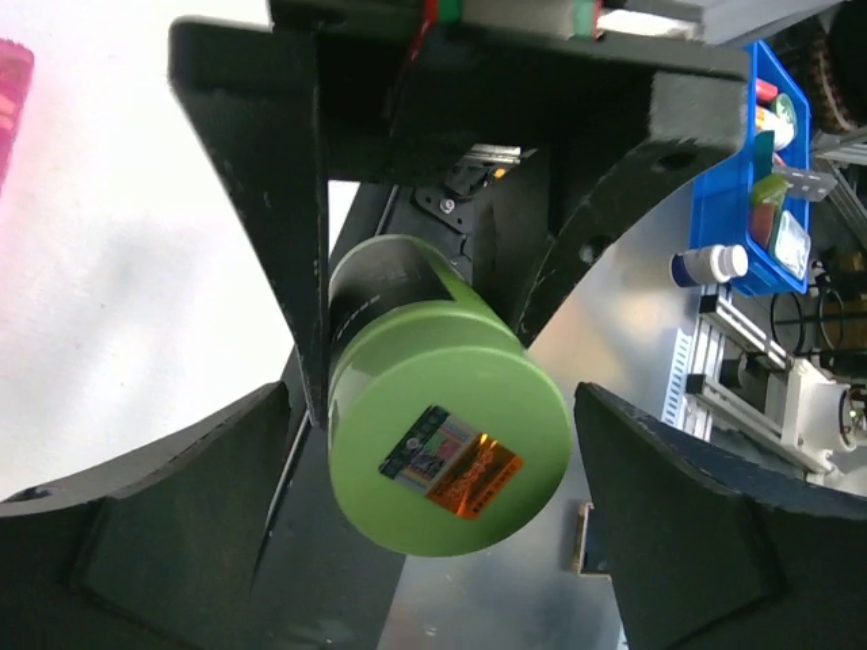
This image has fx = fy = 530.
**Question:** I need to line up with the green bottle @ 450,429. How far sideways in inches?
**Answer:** Should be 0.2 inches right.

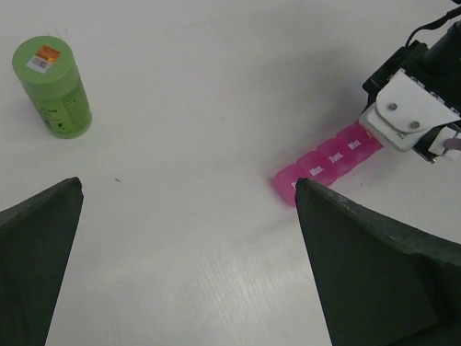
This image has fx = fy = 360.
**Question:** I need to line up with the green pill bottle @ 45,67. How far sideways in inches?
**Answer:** Should be 4.6 inches left.

